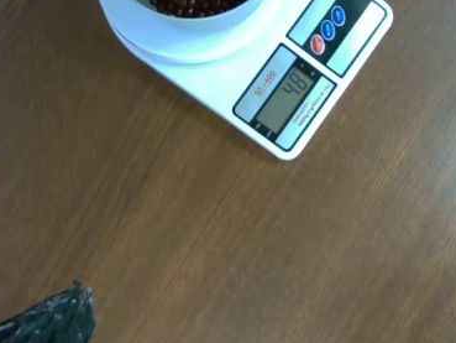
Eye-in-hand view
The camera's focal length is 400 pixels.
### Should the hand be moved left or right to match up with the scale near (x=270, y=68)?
left

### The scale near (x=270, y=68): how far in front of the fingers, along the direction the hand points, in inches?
~9.7 inches

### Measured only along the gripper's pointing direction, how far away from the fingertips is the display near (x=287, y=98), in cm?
~23.8 centimeters

